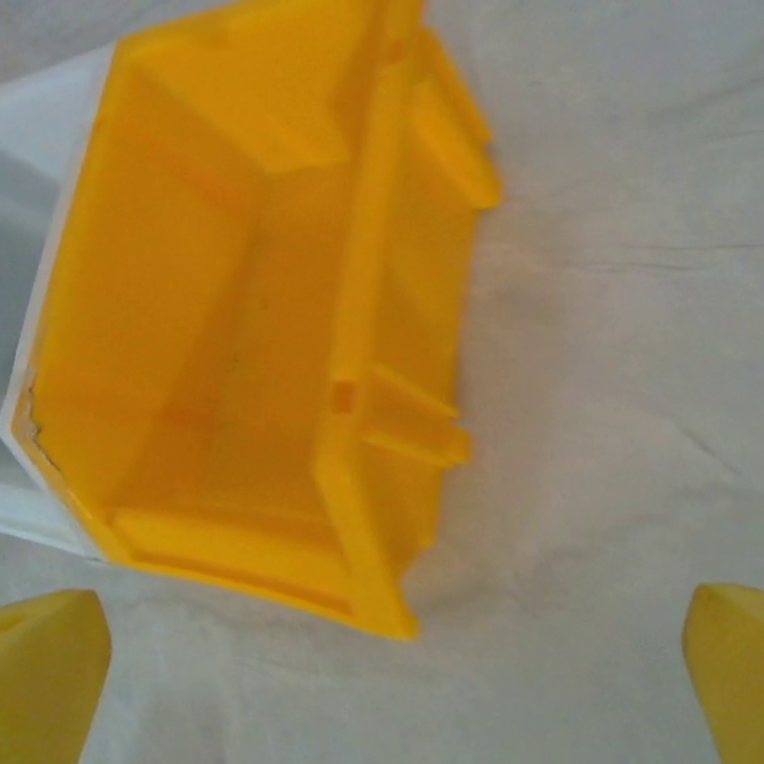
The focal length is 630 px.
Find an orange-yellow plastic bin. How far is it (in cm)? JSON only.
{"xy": [234, 405], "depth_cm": 24.7}
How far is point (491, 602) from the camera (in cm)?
18.6
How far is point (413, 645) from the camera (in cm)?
19.5
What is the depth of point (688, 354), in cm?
17.7
